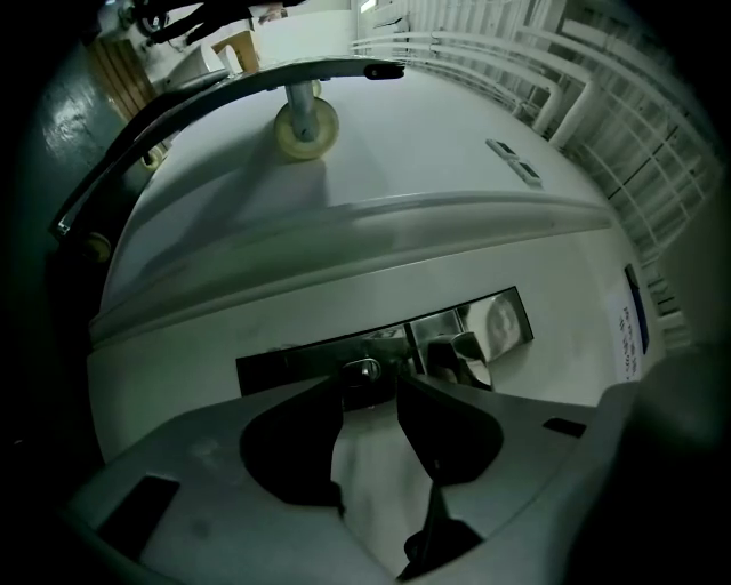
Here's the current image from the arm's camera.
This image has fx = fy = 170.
- How much distance separates the camera from the key at (360, 369)?
- 13.8 cm
- the depth at the dark lock strip at (291, 367)?
- 13.9 cm
- Hey, which is nearer the camera, the surface at (427, 325) or the surface at (459, 346)?
- The surface at (459, 346)
- Looking at this photo, what's the depth of the surface at (462, 326)?
- 15.2 cm
